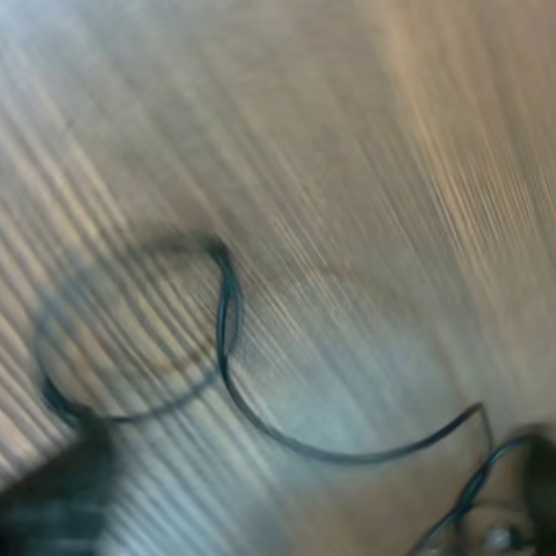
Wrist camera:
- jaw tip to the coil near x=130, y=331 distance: 15cm.
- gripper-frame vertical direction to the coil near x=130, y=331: Down.
